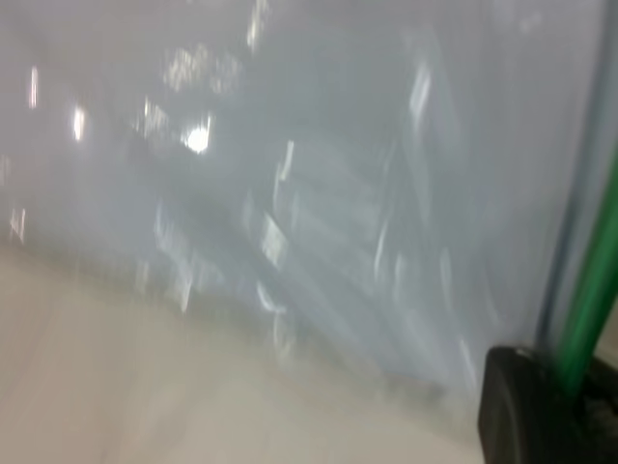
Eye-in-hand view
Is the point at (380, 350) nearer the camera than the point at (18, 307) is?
yes
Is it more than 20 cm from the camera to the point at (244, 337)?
no
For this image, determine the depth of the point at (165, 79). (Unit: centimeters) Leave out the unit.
18
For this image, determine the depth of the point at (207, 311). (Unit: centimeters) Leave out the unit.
17
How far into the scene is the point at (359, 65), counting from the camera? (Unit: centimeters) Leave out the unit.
16
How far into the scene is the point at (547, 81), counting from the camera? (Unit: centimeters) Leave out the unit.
15
